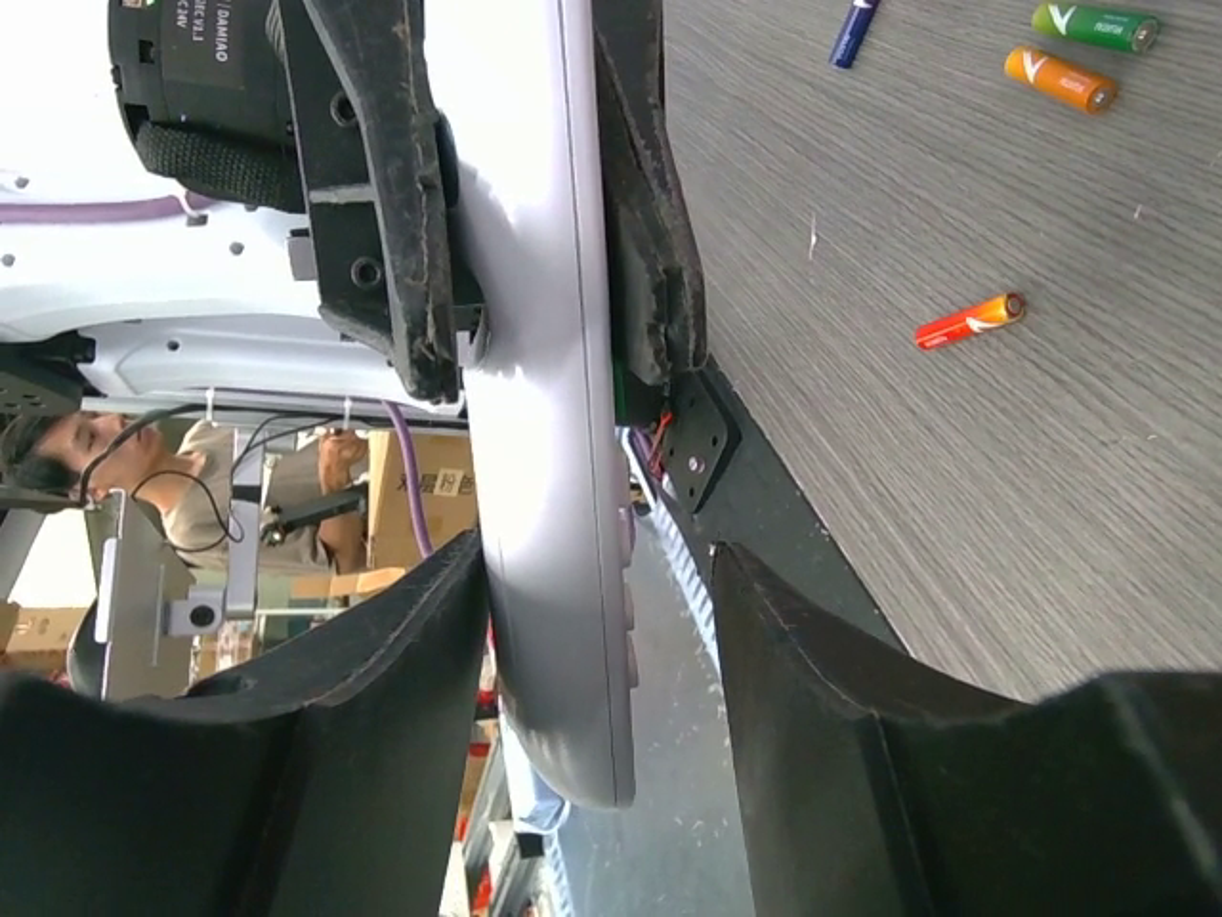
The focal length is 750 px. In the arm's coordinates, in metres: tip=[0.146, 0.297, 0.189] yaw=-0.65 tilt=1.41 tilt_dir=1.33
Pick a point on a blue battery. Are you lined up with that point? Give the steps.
Blue battery: pixel (846, 39)
Where the gripper would land if lowered vertically: (1166, 582)
Gap right in the picture ≈ -0.085 m
Gap up in the picture ≈ 0.258 m
Picture right, in the arm's axes = (cos(yaw), sin(yaw)) = (cos(-0.65), sin(-0.65)) = (0.796, -0.605)
Picture up, in the arm's axes = (-sin(yaw), cos(yaw)) = (0.605, 0.796)
Move = gap right · picture right + gap up · picture up = -0.085 · (0.796, -0.605) + 0.258 · (0.605, 0.796) = (0.088, 0.257) m
New position = tip + move = (0.146, 0.297) + (0.088, 0.257) = (0.234, 0.554) m
Length of the move = √(0.088² + 0.257²) = 0.272 m
Lined up (within 0.02 m)? 0.272 ≥ 0.02, so no
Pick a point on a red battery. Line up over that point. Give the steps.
Red battery: pixel (1003, 310)
Where the gripper would land if lowered vertically: (1166, 582)
Gap right in the picture ≈ -0.029 m
Gap up in the picture ≈ 0.096 m
Picture right, in the arm's axes = (cos(yaw), sin(yaw)) = (cos(-0.65), sin(-0.65)) = (0.796, -0.605)
Picture up, in the arm's axes = (-sin(yaw), cos(yaw)) = (0.605, 0.796)
Move = gap right · picture right + gap up · picture up = -0.029 · (0.796, -0.605) + 0.096 · (0.605, 0.796) = (0.035, 0.094) m
New position = tip + move = (0.146, 0.297) + (0.035, 0.094) = (0.181, 0.391) m
Length of the move = √(0.035² + 0.094²) = 0.100 m
Already lined up (within 0.02 m)? 0.100 ≥ 0.02, so no
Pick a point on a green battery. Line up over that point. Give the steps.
Green battery: pixel (1104, 33)
Where the gripper would land if lowered vertically: (1166, 582)
Gap right in the picture ≈ 0.021 m (measured in the arm's xy plane; from this camera angle, the point appears left of the landing spot)
Gap up in the picture ≈ 0.166 m
Picture right, in the arm's axes = (cos(yaw), sin(yaw)) = (cos(-0.65), sin(-0.65)) = (0.796, -0.605)
Picture up, in the arm's axes = (-sin(yaw), cos(yaw)) = (0.605, 0.796)
Move = gap right · picture right + gap up · picture up = 0.021 · (0.796, -0.605) + 0.166 · (0.605, 0.796) = (0.117, 0.119) m
New position = tip + move = (0.146, 0.297) + (0.117, 0.119) = (0.263, 0.416) m
Length of the move = √(0.117² + 0.119²) = 0.167 m
Already lined up (within 0.02 m)? 0.167 ≥ 0.02, so no
